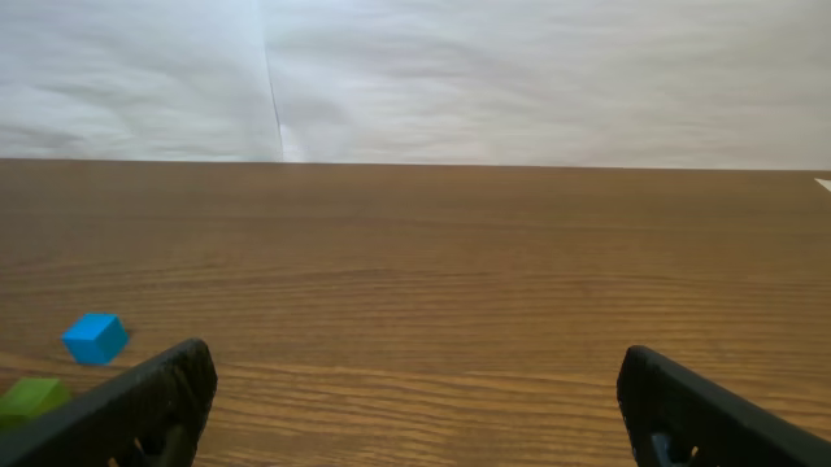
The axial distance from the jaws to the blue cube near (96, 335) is 16.3 centimeters.
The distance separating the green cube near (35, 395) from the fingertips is 29.9 centimeters.
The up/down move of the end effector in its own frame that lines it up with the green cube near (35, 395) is 14.0 centimeters down.
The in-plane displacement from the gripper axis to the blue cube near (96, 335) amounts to 23.8 centimeters left and 13.8 centimeters down.
